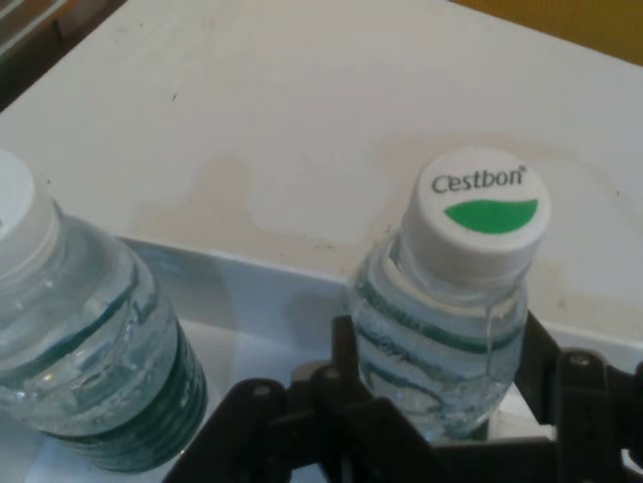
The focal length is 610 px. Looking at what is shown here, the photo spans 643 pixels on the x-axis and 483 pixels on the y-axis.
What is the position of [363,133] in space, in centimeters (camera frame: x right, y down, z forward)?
(2.8, -7.3, 41.0)

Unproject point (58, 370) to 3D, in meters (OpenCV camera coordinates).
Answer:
(-0.072, 0.036, 0.169)

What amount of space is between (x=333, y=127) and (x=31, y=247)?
29.3 centimetres

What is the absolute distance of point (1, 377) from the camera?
0.544ft

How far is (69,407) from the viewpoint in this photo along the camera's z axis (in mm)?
183

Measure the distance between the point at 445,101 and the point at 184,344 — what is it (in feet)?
0.91

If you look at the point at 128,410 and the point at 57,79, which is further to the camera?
the point at 57,79

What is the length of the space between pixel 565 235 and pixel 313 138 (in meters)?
0.17

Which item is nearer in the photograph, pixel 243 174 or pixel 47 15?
pixel 243 174

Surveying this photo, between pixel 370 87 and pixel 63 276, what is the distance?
319 mm

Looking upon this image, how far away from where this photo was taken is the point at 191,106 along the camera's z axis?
41.9cm

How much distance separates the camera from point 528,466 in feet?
0.36

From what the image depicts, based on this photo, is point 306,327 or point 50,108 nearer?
point 306,327

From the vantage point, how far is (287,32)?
462 mm

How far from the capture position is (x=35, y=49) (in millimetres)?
654

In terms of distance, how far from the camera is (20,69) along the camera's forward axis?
2.149ft

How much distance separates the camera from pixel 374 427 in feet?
0.35
